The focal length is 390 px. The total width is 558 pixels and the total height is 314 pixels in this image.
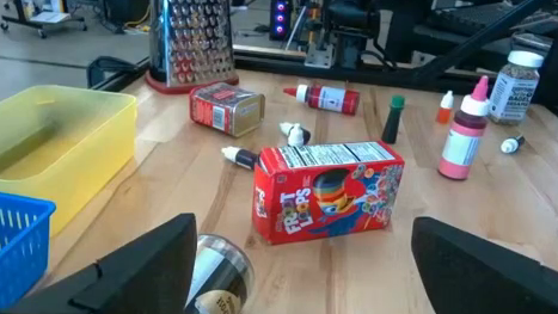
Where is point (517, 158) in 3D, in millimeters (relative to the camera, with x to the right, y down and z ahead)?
(272, 2, 443)

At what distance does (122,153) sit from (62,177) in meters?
0.07

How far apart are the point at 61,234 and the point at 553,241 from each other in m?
0.40

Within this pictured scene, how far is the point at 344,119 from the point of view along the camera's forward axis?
48.3 centimetres

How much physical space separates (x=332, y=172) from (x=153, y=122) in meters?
0.24

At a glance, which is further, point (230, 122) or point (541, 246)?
point (230, 122)

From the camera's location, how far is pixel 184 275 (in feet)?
0.31

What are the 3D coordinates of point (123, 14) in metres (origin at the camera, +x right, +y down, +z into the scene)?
(-1.062, -0.970, 2.624)

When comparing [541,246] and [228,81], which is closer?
[541,246]

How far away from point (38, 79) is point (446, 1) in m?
2.06

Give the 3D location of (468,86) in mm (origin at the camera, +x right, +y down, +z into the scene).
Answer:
(290, -107, 596)

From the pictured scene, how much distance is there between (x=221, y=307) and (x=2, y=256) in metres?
0.14

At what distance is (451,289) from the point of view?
0.09 m

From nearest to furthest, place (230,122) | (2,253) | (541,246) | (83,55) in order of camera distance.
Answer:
1. (2,253)
2. (541,246)
3. (230,122)
4. (83,55)

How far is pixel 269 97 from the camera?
1.705 ft

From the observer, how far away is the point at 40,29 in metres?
2.60

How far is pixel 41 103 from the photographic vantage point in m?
0.41

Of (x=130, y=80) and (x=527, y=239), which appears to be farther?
(x=130, y=80)

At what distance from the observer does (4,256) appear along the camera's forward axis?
0.23 metres

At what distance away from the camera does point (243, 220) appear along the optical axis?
1.048 ft

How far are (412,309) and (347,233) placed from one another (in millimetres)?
79

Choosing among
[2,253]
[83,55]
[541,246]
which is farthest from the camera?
[83,55]

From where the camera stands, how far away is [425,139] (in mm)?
461
